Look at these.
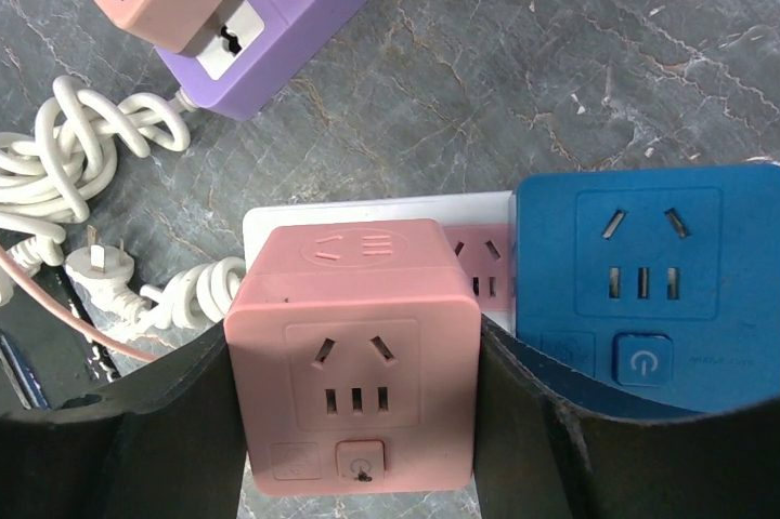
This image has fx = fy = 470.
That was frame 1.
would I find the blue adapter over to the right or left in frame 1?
Right
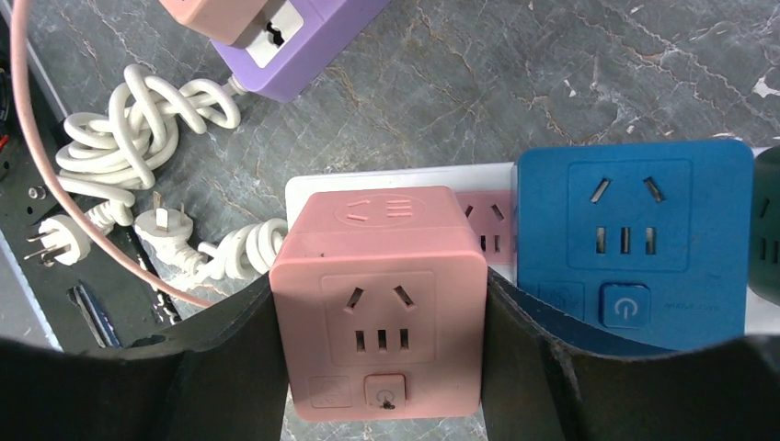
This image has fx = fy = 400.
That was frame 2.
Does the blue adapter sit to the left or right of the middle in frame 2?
Right
